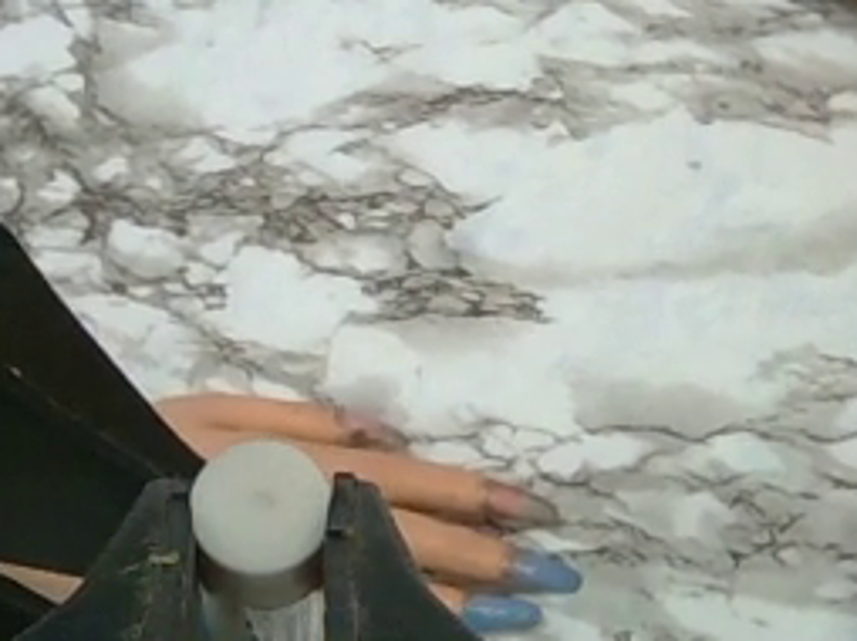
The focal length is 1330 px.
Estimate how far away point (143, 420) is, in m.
0.168
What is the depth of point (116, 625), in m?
0.111
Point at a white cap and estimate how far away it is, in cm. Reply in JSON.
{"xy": [254, 507], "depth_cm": 14.1}
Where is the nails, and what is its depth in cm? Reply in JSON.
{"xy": [534, 578], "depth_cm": 41.0}
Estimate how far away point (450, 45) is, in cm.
54.3
